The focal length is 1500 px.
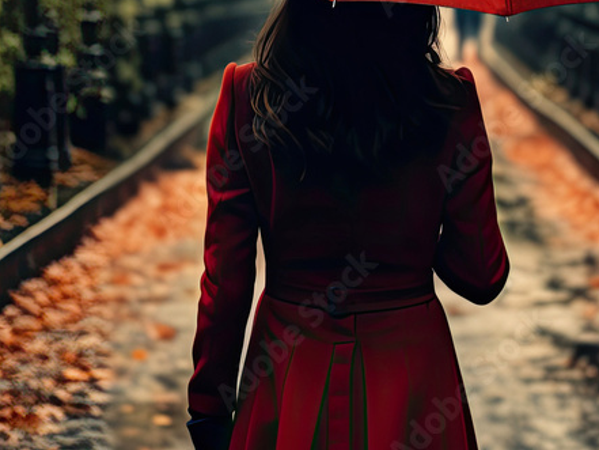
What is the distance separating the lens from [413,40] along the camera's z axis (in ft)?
9.96

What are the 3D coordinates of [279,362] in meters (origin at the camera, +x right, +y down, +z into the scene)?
(-0.04, 0.29, 3.14)

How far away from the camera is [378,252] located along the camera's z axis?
3043mm

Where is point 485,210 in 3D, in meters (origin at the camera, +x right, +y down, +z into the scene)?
(0.39, -0.03, 3.11)

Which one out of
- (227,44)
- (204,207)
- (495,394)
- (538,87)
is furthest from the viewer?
(227,44)

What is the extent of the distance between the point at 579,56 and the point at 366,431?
18.7 metres

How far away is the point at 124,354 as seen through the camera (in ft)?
27.2

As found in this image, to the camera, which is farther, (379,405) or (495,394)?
(495,394)

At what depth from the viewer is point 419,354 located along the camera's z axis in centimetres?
312

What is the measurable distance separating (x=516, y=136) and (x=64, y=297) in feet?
36.0

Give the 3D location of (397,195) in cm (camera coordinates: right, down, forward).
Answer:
(20, -6, 301)

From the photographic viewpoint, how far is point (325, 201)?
302 cm

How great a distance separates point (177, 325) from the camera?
9.00 metres

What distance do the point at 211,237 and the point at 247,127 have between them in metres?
0.25

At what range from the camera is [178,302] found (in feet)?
31.5

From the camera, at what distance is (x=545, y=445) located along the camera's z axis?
267 inches

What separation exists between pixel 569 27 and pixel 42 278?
1573 centimetres

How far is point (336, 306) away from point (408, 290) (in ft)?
0.50

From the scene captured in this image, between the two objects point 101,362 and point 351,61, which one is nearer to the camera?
point 351,61

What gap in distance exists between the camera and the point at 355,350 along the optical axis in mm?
3082

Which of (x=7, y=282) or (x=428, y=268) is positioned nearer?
(x=428, y=268)

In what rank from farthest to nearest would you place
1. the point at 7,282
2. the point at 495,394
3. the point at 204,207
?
the point at 204,207 → the point at 7,282 → the point at 495,394

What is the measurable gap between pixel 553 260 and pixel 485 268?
319 inches
